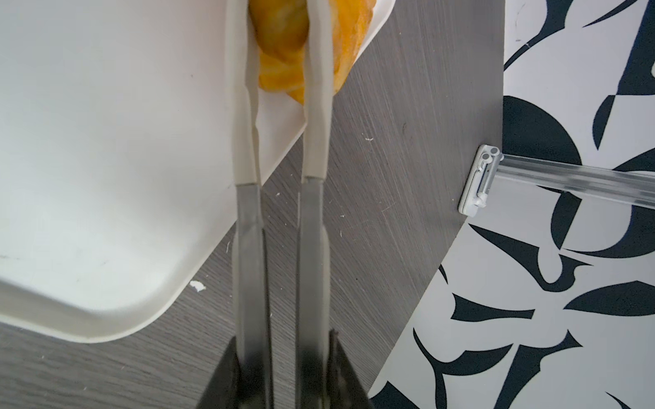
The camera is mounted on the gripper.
**Question:** How much farther away does the spot at (514,350) sit than the spot at (50,254) in metres? Roughly is fine.
**Answer:** Roughly 0.37 m farther from the camera.

**Question:** Compared to the spot at (198,356), how much farther from the lens is the spot at (425,105) in metres? Roughly is fine.
**Answer:** About 0.14 m.

**Question:** Depth comparison between the spot at (258,347) and the spot at (124,308): which is farther?
**Answer:** That's the spot at (124,308).

**Question:** Checking: how far is the spot at (149,305) from my camera right now in metres? Roughly is fine.
**Answer:** Close to 0.15 m.

**Question:** Roughly how far is the spot at (50,254) from the spot at (198,356) in the actual scene in metres? Roughly is fine.
**Answer:** About 0.12 m.

**Question:** Estimate the distance that separates the spot at (425,105) and the spot at (258,347). (Unit: metres) Roughly is fine.
**Answer:** Around 0.32 m.

